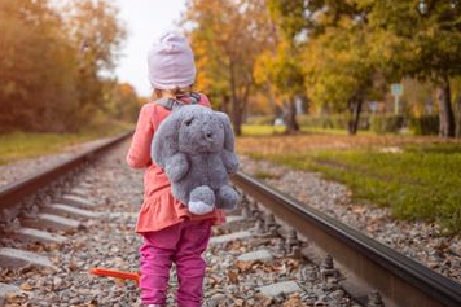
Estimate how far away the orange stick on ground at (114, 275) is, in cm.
360.9
